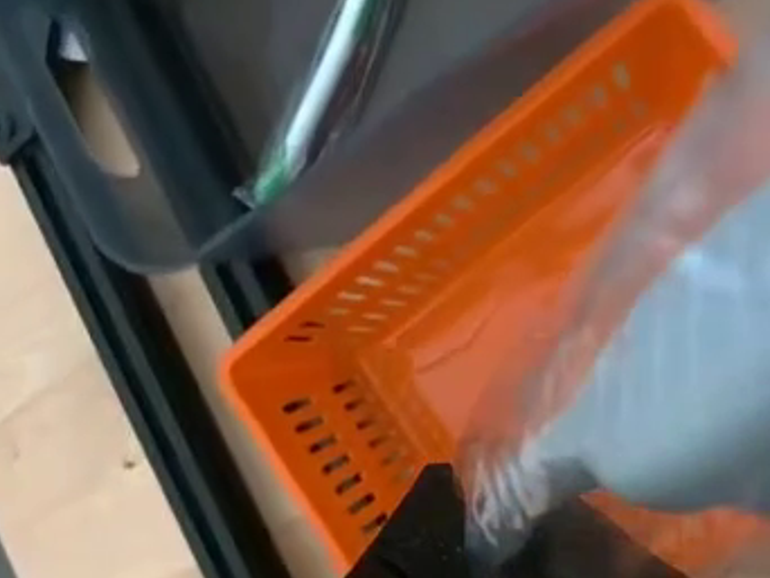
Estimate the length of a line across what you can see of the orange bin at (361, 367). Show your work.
Physical size ≈ 15.3 cm
Edges: (276, 472), (715, 13)
Size in the image = sqrt((715 - 276)^2 + (472 - 13)^2) = 635 px
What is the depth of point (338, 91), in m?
0.236
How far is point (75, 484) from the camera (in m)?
0.302
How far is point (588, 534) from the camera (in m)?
0.082
